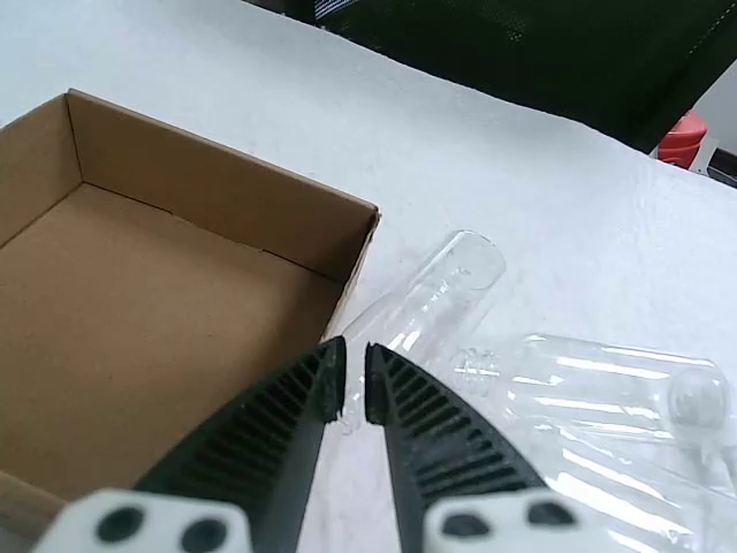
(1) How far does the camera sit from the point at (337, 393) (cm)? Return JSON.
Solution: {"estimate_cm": 13.2}
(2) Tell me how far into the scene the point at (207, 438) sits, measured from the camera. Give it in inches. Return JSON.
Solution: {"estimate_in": 3.8}
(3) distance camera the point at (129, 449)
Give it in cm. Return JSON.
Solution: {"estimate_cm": 18.5}
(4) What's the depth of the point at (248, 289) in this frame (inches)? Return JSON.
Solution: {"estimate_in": 9.5}
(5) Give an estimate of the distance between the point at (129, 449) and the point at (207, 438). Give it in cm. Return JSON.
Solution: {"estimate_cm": 10.9}
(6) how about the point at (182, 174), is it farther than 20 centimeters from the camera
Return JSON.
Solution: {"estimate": true}
